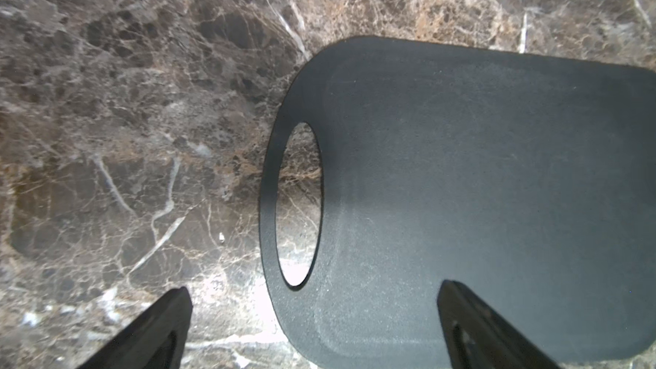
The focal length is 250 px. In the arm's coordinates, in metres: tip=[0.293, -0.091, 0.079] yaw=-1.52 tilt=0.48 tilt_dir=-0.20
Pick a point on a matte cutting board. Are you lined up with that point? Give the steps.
Matte cutting board: at (493, 159)
Where the gripper would land: (293, 240)
Error right in the picture ≈ 0.143 m
Error up in the picture ≈ 0.050 m
Picture right, in the arm's axes = (cos(yaw), sin(yaw)) = (cos(-1.52), sin(-1.52)) = (0.051, -0.999)
Picture up, in the arm's axes = (-sin(yaw), cos(yaw)) = (0.999, 0.051)
Move = error right × picture right + error up × picture up = 0.143 × (0.051, -0.999) + 0.050 × (0.999, 0.051) = (0.057, -0.140) m
Goal = tip + move = (0.293, -0.091) + (0.057, -0.140) = (0.350, -0.231) m
Length of the move = √(0.057² + (-0.140)²) = 0.151 m
Lined up (within 0.02 m)? 0.151 ≥ 0.02, so no
